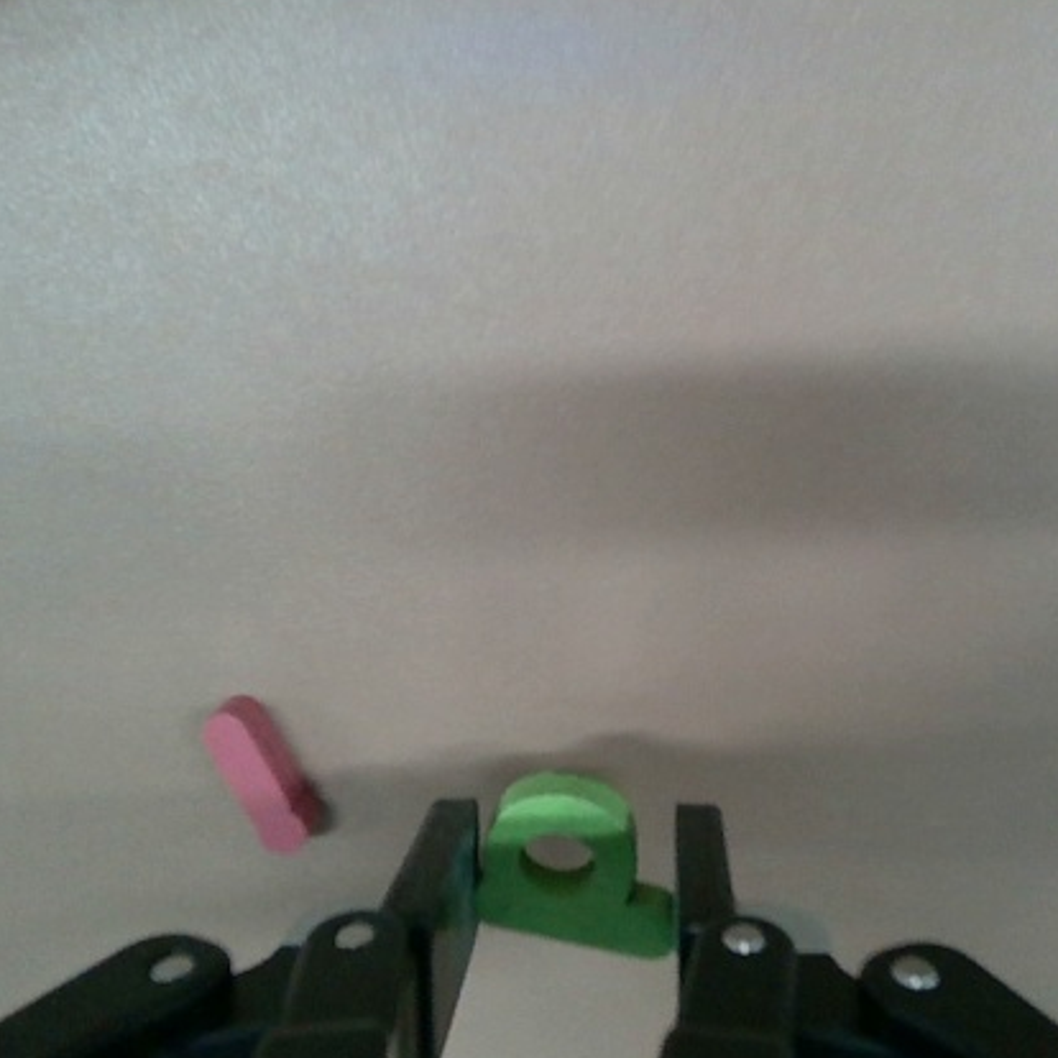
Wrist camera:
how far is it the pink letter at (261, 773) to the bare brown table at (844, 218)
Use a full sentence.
The 3D distance between the pink letter and the bare brown table comes to 13.8 cm.
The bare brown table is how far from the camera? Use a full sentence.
The distance between the camera and the bare brown table comes out to 16.2 cm.
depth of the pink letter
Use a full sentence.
The range from the camera to the pink letter is 17.3 cm.
